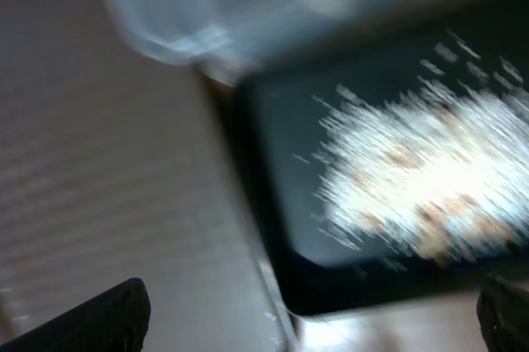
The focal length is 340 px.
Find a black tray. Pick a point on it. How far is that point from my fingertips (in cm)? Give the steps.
Where the fingertips would meet: at (305, 306), depth ~ 9.5 cm
Black tray: at (333, 278), depth ~ 28.7 cm
Ahead = object depth - fingertip depth = 28.7 - 9.5 = 19.2 cm
Right of the fingertips ~ 2.4 cm
Down from the fingertips ~ 4.6 cm
Total distance = sqrt(ahead**2 + right**2 + down**2) = sqrt(19.2**2 + 2.4**2 + 4.6**2) = 19.9 cm
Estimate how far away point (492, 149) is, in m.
0.25
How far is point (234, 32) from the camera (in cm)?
25.0
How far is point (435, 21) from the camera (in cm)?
23.4
